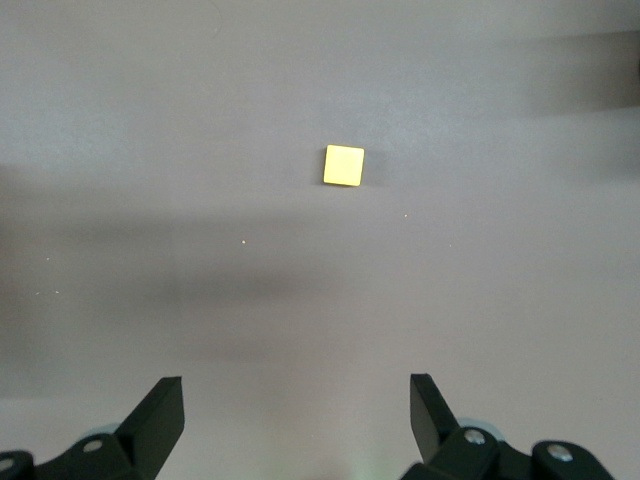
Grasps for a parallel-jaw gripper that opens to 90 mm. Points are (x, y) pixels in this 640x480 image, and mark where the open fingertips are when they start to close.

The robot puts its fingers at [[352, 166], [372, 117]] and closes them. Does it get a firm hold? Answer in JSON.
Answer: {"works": false, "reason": "finger_hits_object"}

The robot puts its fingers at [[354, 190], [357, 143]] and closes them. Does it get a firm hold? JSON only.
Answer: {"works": true}

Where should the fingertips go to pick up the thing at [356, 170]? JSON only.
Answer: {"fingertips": [[318, 162], [367, 168]]}

